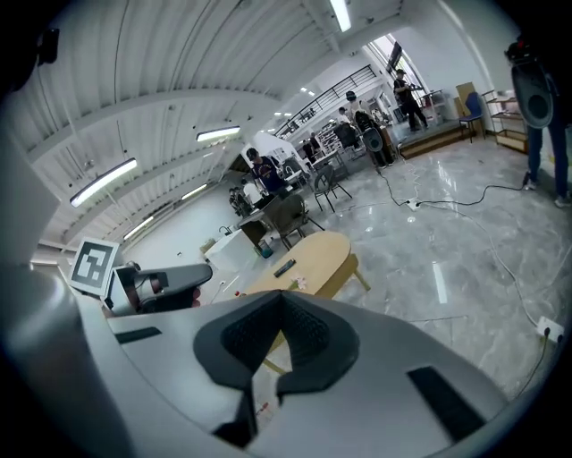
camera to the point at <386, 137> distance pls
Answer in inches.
About 82.2 inches from the camera.
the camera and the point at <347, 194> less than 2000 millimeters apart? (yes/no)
No
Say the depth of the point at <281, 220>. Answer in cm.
Its depth is about 197.4 centimeters.
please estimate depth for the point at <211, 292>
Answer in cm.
Maybe 250.5 centimeters.
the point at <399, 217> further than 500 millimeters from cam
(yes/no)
Yes
